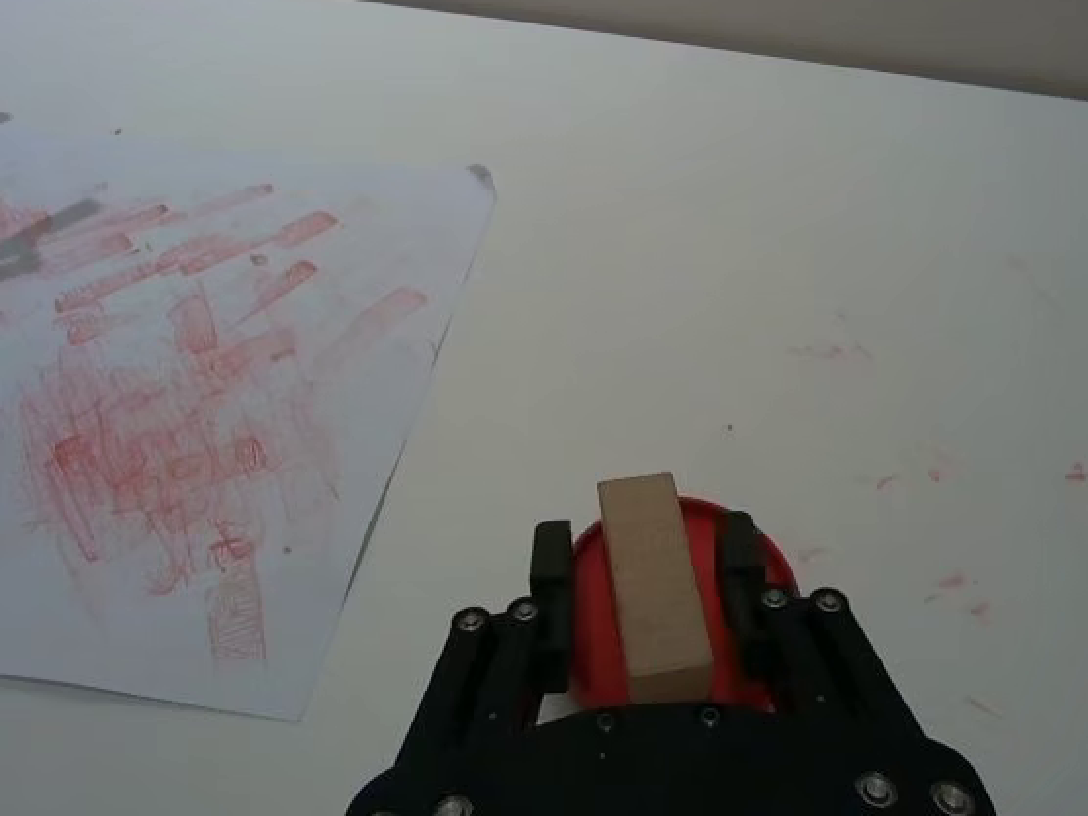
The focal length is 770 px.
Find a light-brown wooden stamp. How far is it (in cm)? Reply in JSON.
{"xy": [650, 588], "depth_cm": 16.1}
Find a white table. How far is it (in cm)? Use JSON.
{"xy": [940, 229], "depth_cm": 30.8}
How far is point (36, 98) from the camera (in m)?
0.34
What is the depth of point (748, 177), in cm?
32.5
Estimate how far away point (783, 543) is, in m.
0.22
